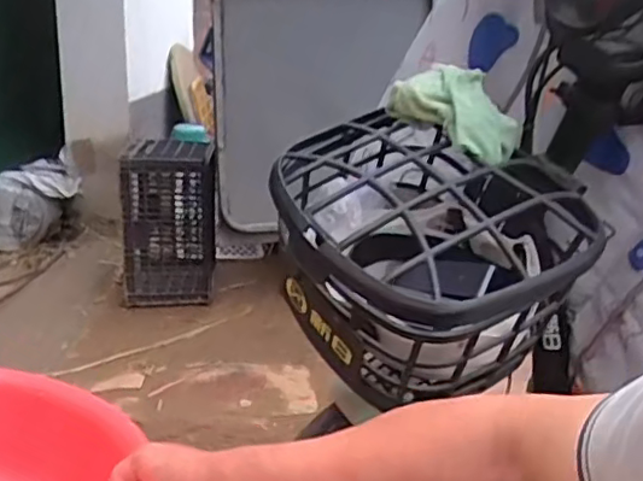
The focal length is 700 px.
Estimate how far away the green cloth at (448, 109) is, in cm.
79.5
